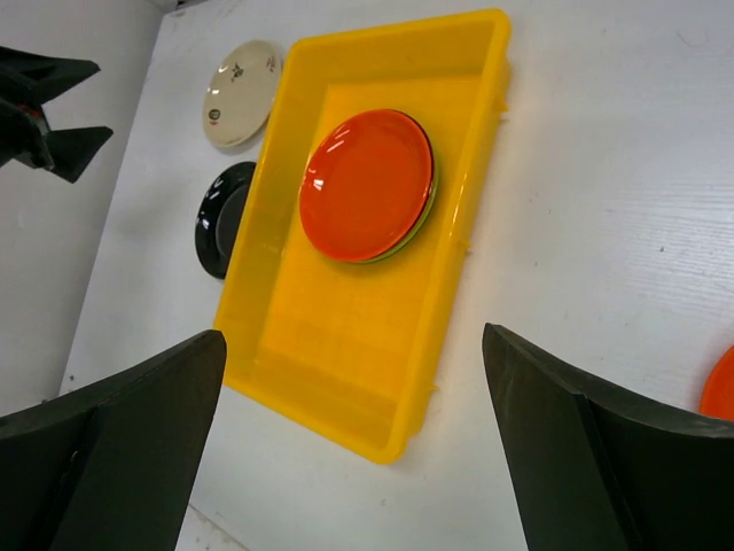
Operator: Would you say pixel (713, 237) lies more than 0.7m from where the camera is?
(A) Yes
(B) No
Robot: (B)
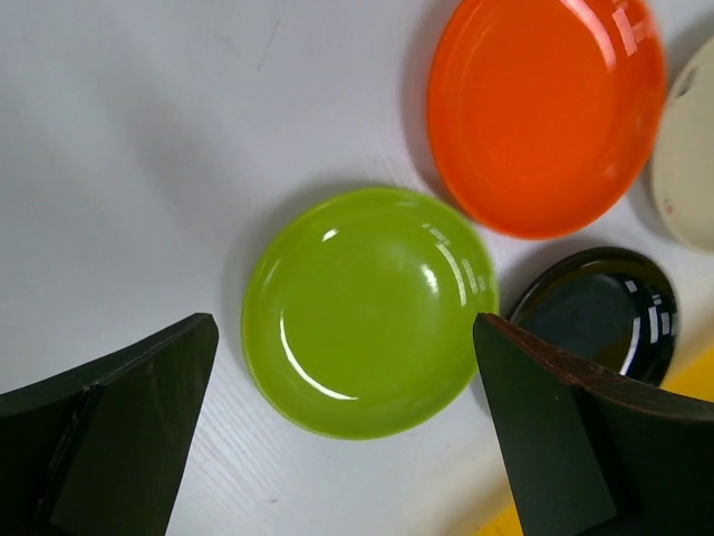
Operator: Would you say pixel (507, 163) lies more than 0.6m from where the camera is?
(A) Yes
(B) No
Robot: (B)
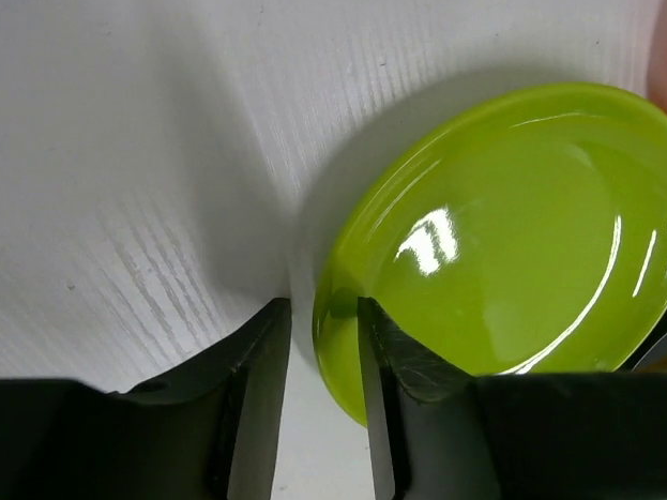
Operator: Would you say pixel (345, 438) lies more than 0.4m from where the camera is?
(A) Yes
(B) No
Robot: (B)
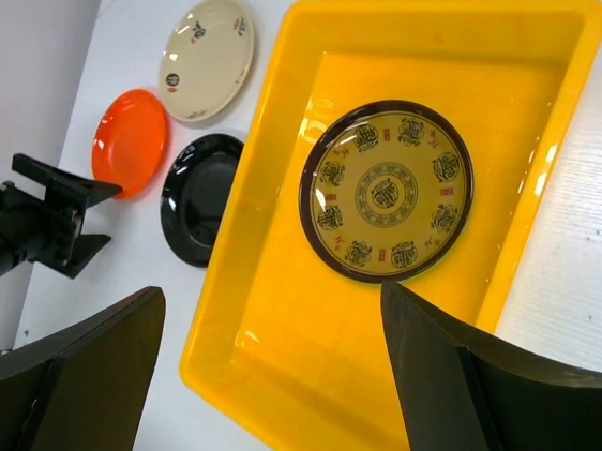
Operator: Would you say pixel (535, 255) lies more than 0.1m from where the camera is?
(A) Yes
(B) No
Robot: (A)
